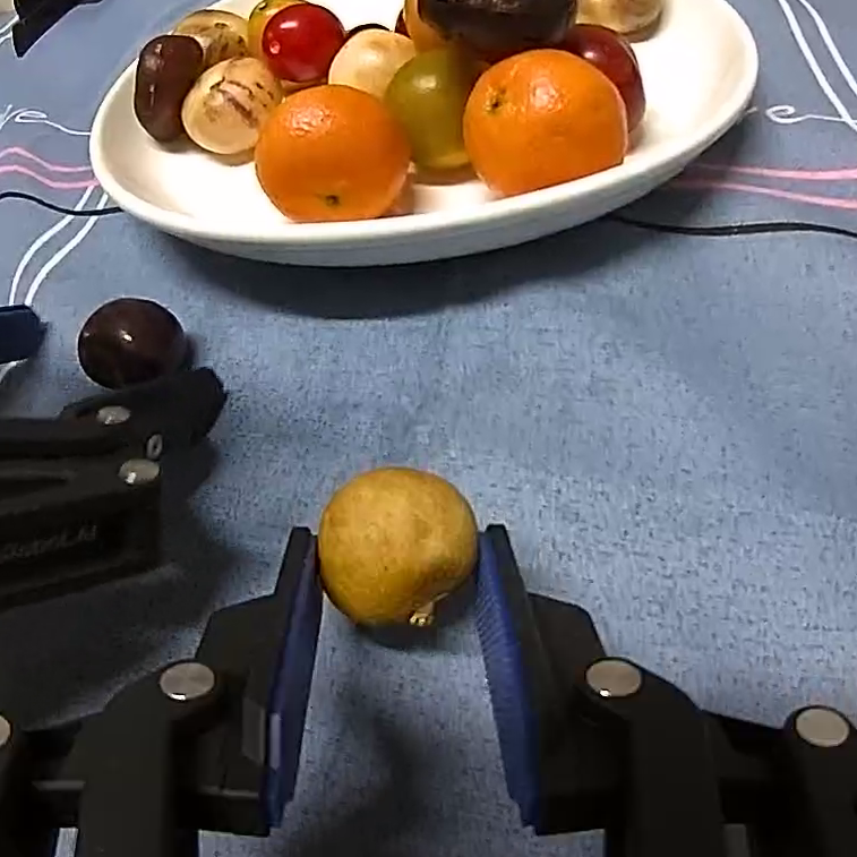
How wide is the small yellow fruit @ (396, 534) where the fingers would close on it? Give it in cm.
2.6 centimetres
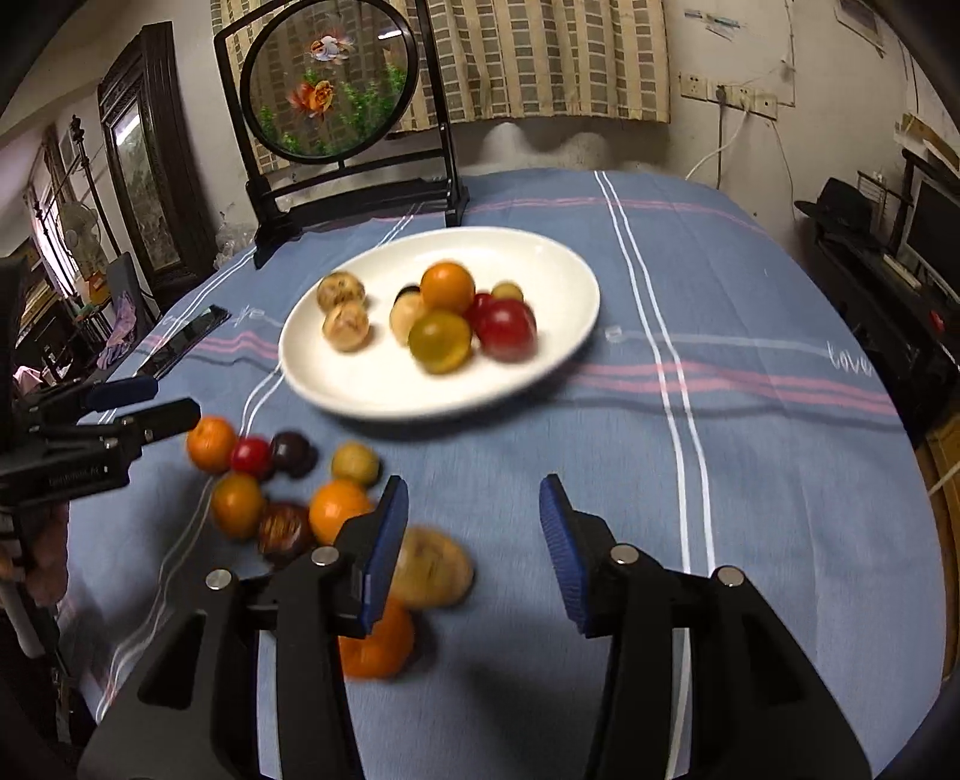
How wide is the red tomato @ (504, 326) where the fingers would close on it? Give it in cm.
3.9 centimetres
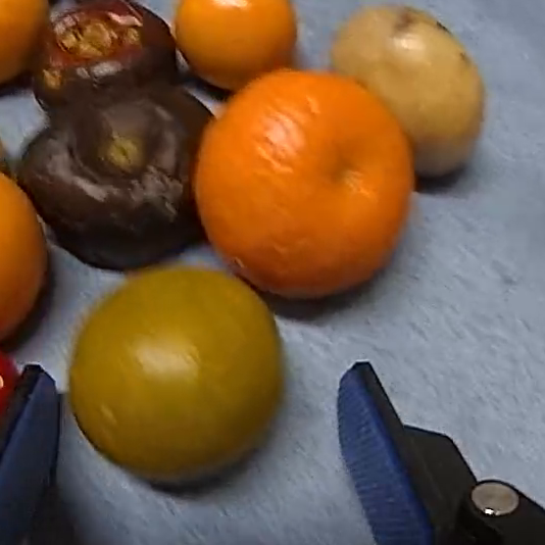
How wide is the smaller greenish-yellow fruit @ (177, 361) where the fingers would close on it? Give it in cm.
3.6 centimetres
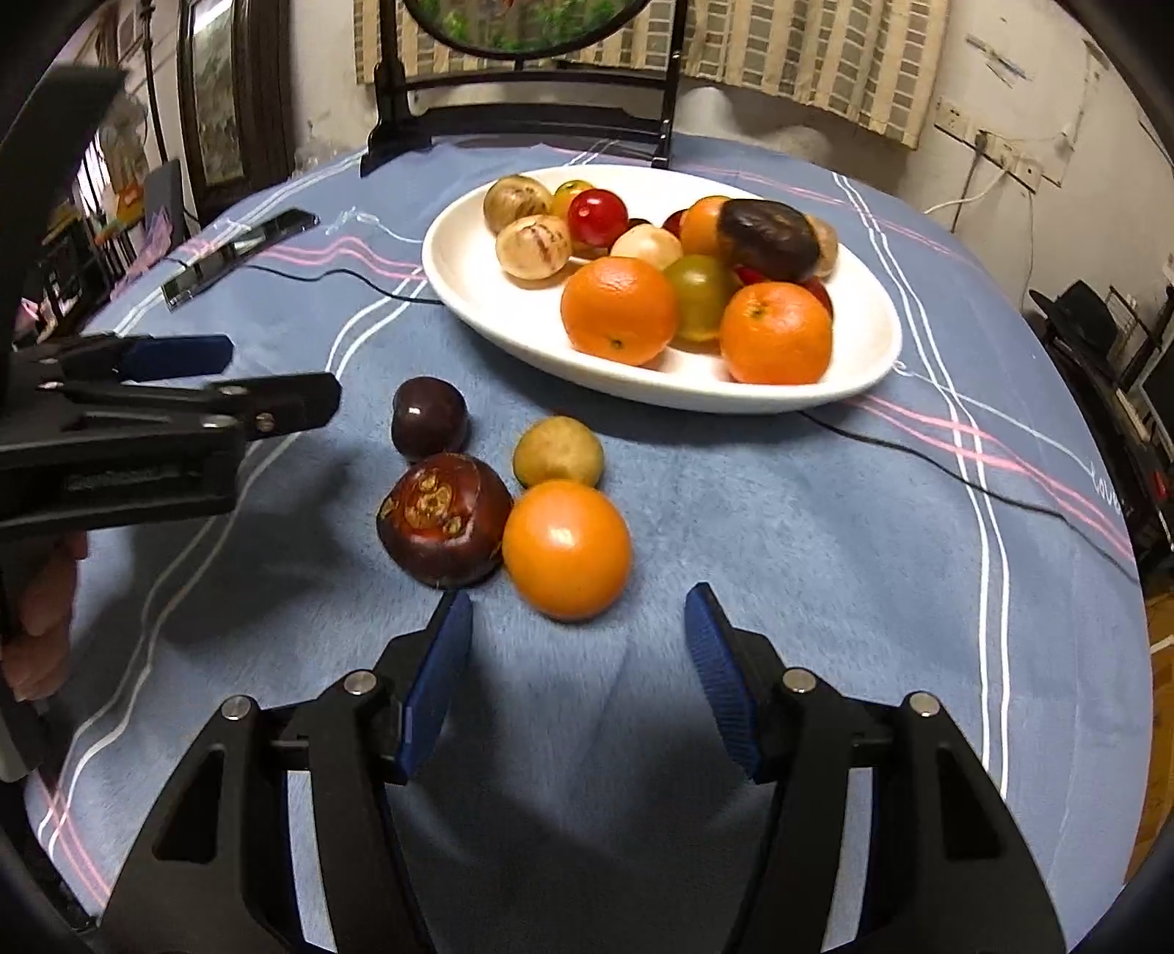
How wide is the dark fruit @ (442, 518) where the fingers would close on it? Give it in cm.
3.9 centimetres
